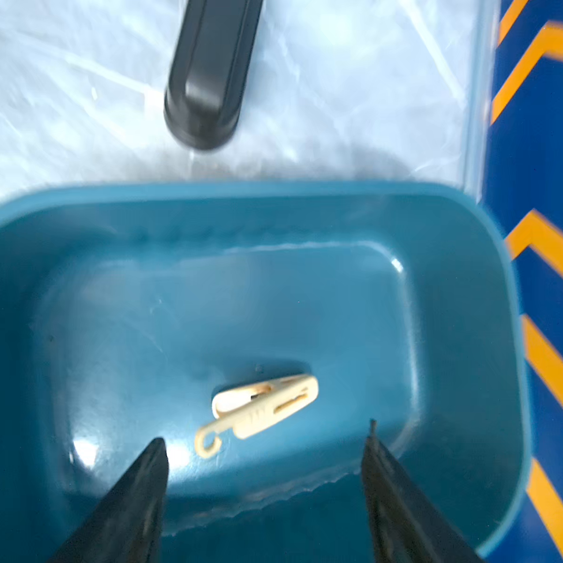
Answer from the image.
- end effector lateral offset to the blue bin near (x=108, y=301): 0.082 m left
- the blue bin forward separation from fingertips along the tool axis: 0.075 m
